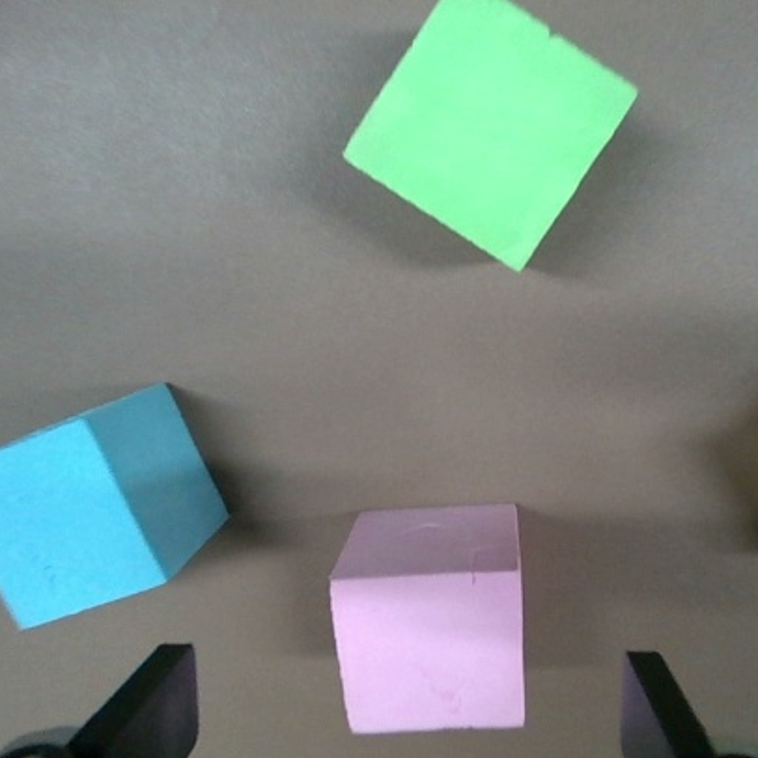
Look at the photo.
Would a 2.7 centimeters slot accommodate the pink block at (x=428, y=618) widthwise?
No.
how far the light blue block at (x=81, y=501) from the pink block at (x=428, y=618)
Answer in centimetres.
12.0 centimeters.
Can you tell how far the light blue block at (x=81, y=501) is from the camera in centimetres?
23.4 centimeters.
